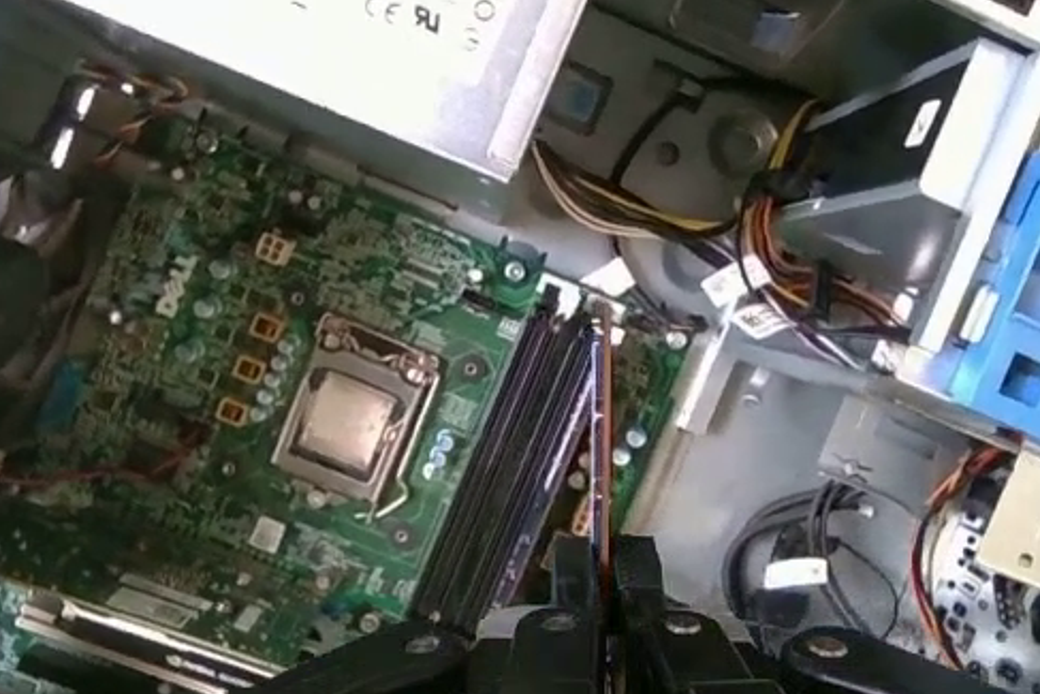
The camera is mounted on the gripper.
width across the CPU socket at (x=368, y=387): 50 millimetres
